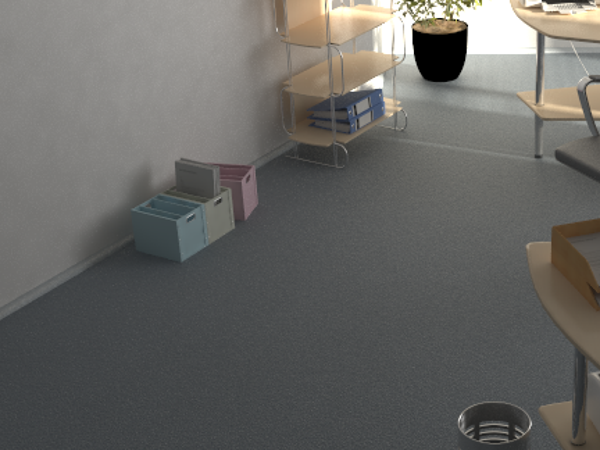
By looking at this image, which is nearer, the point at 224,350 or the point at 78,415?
the point at 78,415

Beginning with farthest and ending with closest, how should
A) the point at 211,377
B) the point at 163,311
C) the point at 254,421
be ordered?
1. the point at 163,311
2. the point at 211,377
3. the point at 254,421

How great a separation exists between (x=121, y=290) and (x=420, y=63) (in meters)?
2.76

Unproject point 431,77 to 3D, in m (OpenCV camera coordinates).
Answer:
(0.76, -0.86, 7.15)

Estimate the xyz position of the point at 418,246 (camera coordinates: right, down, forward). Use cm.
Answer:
(51, 9, 528)

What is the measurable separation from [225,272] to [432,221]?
3.18ft

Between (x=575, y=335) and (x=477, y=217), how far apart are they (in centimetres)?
238

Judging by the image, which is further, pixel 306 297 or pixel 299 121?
pixel 299 121

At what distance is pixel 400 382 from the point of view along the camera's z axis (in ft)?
14.2

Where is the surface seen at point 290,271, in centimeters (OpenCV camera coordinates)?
(-3, 19, 515)

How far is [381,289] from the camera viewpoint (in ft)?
16.2

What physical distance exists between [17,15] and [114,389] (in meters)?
1.45

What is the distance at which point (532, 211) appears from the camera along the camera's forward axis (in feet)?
18.1

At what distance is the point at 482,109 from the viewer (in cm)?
674

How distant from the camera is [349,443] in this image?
4.03 m

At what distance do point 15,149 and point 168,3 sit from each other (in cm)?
100

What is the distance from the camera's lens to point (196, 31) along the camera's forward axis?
5.62 m

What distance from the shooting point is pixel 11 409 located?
172 inches

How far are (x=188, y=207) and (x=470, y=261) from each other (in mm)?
1218

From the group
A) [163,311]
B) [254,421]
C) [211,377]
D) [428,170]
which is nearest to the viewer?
[254,421]

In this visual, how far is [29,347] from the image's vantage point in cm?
474

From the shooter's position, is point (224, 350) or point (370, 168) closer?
point (224, 350)

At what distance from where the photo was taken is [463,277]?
16.4 ft
